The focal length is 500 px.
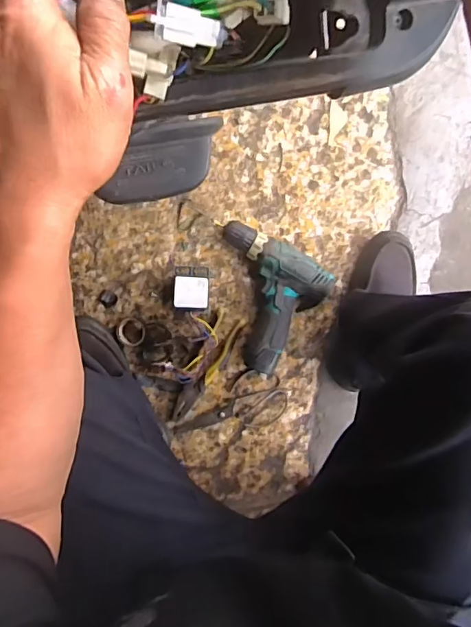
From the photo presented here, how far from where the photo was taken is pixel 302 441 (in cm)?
83.5

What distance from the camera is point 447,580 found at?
410 millimetres

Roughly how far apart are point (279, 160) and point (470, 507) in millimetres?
574

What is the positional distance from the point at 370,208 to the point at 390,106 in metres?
0.164

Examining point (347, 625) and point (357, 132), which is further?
point (357, 132)

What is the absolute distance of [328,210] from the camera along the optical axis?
0.811m

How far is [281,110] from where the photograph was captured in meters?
0.788

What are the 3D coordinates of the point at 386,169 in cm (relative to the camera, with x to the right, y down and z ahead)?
(24.5, -23.3, 81.3)

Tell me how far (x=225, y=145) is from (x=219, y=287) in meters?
0.223

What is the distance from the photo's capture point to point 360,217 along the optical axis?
32.13 inches

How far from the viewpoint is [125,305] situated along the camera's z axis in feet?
2.587

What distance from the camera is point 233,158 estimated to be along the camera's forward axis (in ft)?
2.580

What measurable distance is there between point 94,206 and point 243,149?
247mm

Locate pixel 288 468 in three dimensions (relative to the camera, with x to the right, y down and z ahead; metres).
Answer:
(0.088, 0.258, 0.836)

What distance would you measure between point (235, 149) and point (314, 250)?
0.665 ft

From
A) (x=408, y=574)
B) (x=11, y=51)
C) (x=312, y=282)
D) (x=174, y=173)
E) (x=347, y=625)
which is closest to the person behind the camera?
(x=11, y=51)

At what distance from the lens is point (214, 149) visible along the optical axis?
2.570 ft

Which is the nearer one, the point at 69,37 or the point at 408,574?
the point at 69,37

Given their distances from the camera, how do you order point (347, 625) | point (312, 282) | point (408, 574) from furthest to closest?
point (312, 282) → point (408, 574) → point (347, 625)

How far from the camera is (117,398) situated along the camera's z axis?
0.447m

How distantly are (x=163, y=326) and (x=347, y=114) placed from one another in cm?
44.6

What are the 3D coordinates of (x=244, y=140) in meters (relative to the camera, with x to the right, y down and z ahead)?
(0.015, -0.272, 0.788)

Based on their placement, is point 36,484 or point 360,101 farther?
point 360,101
